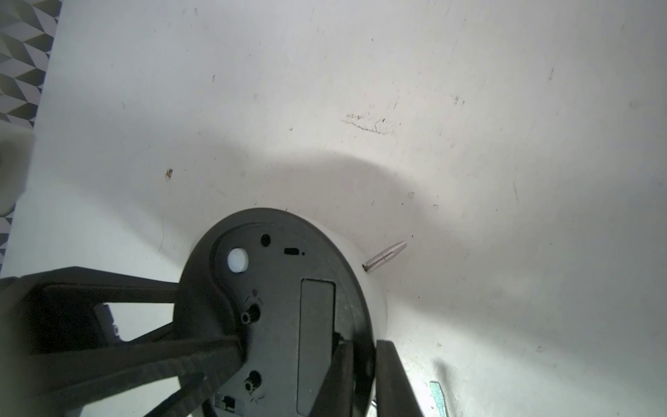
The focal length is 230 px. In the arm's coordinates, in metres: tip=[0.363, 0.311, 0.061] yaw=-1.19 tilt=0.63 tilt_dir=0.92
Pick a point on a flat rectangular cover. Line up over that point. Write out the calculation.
Flat rectangular cover: at (317, 343)
Spot straight below the gripper: (372, 307)
Gap right in the image: about -0.009 m
Gap up in the image: about 0.001 m
Image right, in the arm's axes = (cos(yaw), sin(yaw)) = (cos(-1.19), sin(-1.19)) = (0.372, -0.928)
Image up, in the arm's axes = (-sin(yaw), cos(yaw)) = (0.928, 0.372)
Move = gap right * image right + gap up * image up = -0.009 * (0.372, -0.928) + 0.001 * (0.928, 0.372) = (-0.002, 0.009) m
New position = tip + move = (0.363, 0.311) + (-0.002, 0.009) = (0.361, 0.320) m
Length of the move = sqrt((-0.002)^2 + 0.009^2) = 0.009 m
Lined up to begin with (within 0.02 m)? 0.009 < 0.02, so yes
